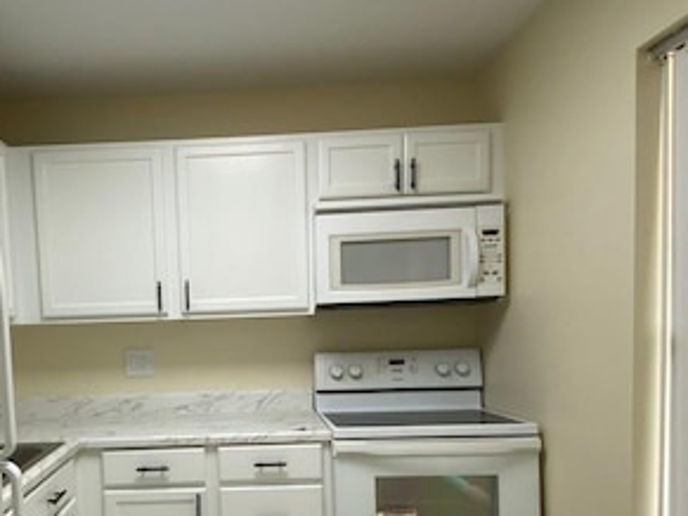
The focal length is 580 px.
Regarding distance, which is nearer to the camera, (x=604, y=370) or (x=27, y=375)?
(x=604, y=370)

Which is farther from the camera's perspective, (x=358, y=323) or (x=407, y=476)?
(x=358, y=323)

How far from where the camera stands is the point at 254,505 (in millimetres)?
2135

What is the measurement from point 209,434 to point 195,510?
1.01 feet

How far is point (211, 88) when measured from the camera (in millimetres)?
2760

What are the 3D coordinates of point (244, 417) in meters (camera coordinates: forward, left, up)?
(2.60, 0.48, -0.76)

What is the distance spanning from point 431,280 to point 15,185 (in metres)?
1.81

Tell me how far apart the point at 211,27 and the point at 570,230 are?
144 cm

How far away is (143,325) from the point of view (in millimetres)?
2628

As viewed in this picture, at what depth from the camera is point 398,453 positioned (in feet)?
7.11

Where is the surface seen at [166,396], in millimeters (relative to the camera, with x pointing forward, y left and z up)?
(2583, 858, -666)

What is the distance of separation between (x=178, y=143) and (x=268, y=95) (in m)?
0.56

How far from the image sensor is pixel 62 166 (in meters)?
2.39

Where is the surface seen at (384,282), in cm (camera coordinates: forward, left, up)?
(251, -14, -13)

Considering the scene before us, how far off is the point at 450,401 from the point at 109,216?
175 cm

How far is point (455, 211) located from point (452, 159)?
0.76 feet

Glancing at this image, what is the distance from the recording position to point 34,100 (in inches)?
103

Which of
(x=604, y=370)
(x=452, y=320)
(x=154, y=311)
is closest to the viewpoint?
(x=604, y=370)

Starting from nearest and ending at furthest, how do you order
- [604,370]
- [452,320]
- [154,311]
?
[604,370]
[154,311]
[452,320]

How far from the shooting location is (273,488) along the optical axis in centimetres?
216

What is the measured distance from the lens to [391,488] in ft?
7.11

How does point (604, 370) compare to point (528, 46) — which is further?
point (528, 46)

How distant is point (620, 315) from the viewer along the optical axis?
1839 mm
